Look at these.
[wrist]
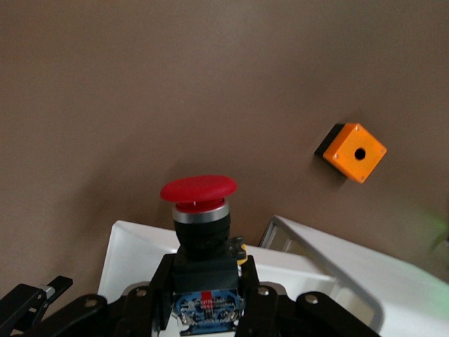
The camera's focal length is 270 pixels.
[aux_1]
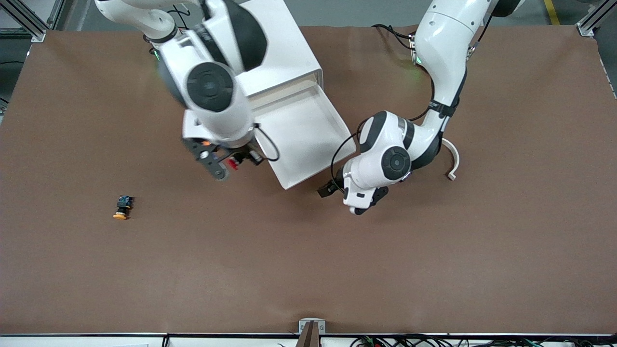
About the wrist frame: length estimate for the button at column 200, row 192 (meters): 0.038
